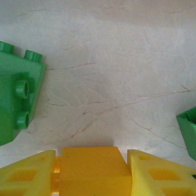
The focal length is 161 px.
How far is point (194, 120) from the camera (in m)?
0.115
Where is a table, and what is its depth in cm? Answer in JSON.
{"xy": [125, 61], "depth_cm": 10.5}
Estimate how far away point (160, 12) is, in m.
0.101
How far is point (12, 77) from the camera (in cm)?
7.3
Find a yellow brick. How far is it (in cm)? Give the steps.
Location: (90, 172)
Endpoints: (60, 171), (130, 171)
Apparent span = 130 − 60 = 70 px
True span ≈ 3.7 cm
Depth = focal length × true span ÷ apparent span = 161 × 3.7 ÷ 70 = 8.5 cm
